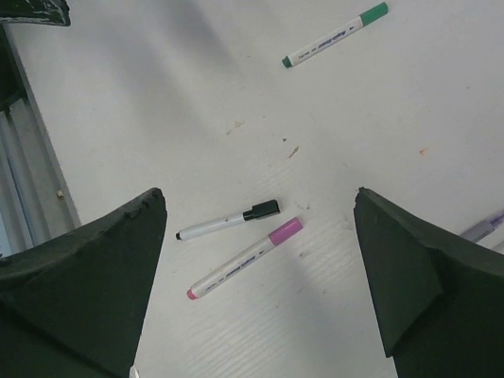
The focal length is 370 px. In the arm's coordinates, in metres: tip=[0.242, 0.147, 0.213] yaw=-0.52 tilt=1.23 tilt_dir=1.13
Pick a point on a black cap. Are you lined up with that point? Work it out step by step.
Black cap: at (268, 207)
Spot straight below the gripper: (315, 244)
Error right in the picture: about -0.041 m
Error up in the picture: about 0.033 m
Picture right, in the arm's axes = (cos(yaw), sin(yaw)) = (cos(-0.52), sin(-0.52)) = (0.868, -0.497)
Picture up, in the arm's axes = (-sin(yaw), cos(yaw)) = (0.497, 0.868)
Move = error right * picture right + error up * picture up = -0.041 * (0.868, -0.497) + 0.033 * (0.497, 0.868) = (-0.019, 0.049) m
Target = tip + move = (0.242, 0.147) + (-0.019, 0.049) = (0.223, 0.196) m
Length of the move = sqrt((-0.019)^2 + 0.049^2) = 0.053 m
Lined up (within 0.02 m)? 0.053 >= 0.02, so no
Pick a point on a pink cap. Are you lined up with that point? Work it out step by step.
Pink cap: at (293, 225)
Spot straight below the gripper: (315, 244)
Error right in the picture: about -0.018 m
Error up in the picture: about 0.016 m
Picture right, in the arm's axes = (cos(yaw), sin(yaw)) = (cos(-0.52), sin(-0.52)) = (0.868, -0.497)
Picture up, in the arm's axes = (-sin(yaw), cos(yaw)) = (0.497, 0.868)
Move = error right * picture right + error up * picture up = -0.018 * (0.868, -0.497) + 0.016 * (0.497, 0.868) = (-0.008, 0.023) m
Target = tip + move = (0.242, 0.147) + (-0.008, 0.023) = (0.234, 0.170) m
Length of the move = sqrt((-0.008)^2 + 0.023^2) = 0.024 m
Lined up (within 0.02 m)? 0.024 >= 0.02, so no
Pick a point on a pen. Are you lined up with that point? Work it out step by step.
Pen: at (278, 236)
Spot straight below the gripper: (315, 244)
Error right in the picture: about -0.032 m
Error up in the picture: about 0.007 m
Picture right, in the arm's axes = (cos(yaw), sin(yaw)) = (cos(-0.52), sin(-0.52)) = (0.868, -0.497)
Picture up, in the arm's axes = (-sin(yaw), cos(yaw)) = (0.497, 0.868)
Move = error right * picture right + error up * picture up = -0.032 * (0.868, -0.497) + 0.007 * (0.497, 0.868) = (-0.024, 0.022) m
Target = tip + move = (0.242, 0.147) + (-0.024, 0.022) = (0.218, 0.169) m
Length of the move = sqrt((-0.024)^2 + 0.022^2) = 0.033 m
Lined up (within 0.02 m)? 0.033 >= 0.02, so no
